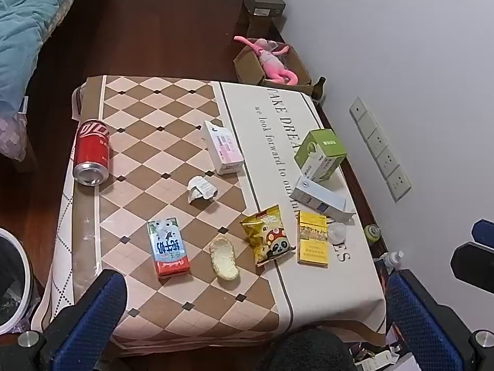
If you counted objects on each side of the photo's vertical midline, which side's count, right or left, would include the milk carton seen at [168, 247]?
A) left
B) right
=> A
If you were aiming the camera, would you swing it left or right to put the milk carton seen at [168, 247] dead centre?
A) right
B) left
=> B
